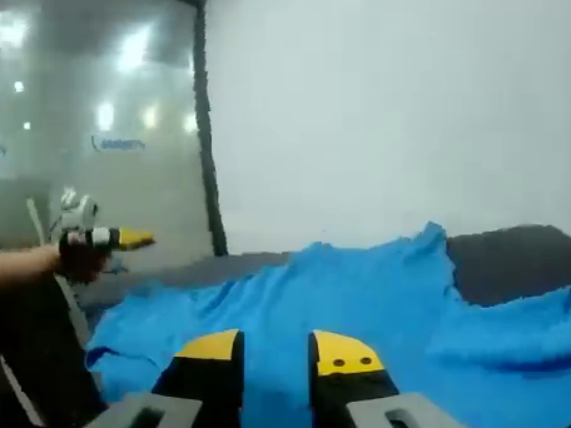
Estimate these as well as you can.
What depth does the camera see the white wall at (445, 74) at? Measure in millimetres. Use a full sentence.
The white wall at (445, 74) appears at a camera distance of 522 millimetres.
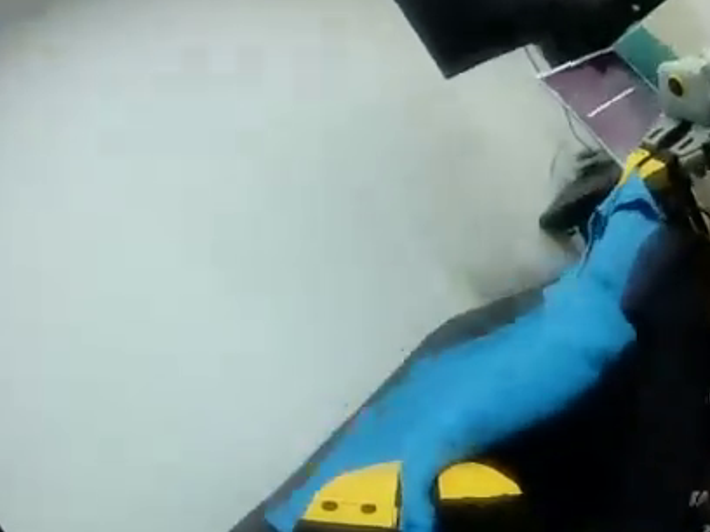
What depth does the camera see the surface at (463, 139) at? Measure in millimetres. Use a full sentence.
The surface at (463, 139) appears at a camera distance of 1290 millimetres.
